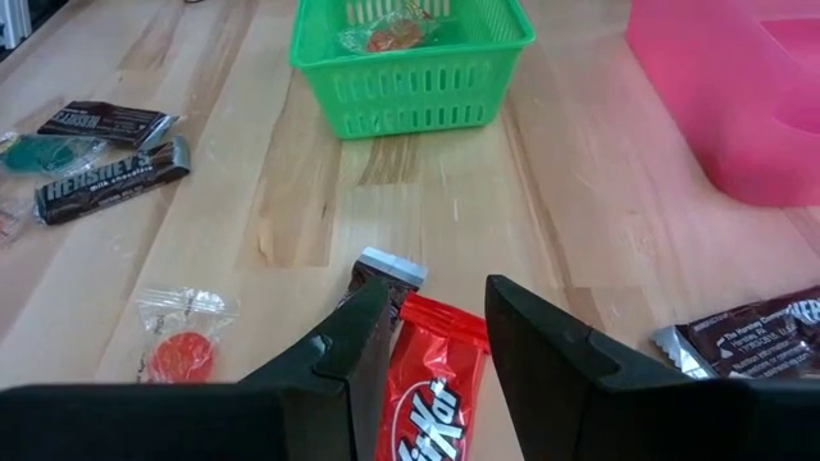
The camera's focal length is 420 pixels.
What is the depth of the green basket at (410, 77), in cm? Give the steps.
True size ≈ 10.0 cm
Opposite edges: (299, 69), (513, 69)
Size in pixels = 513 - 299 = 214 px
Depth = focal length * true size / size in pixels = 420 * 10.0 / 214 = 19.6 cm
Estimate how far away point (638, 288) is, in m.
0.169
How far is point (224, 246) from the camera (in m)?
0.194
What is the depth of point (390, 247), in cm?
18.8
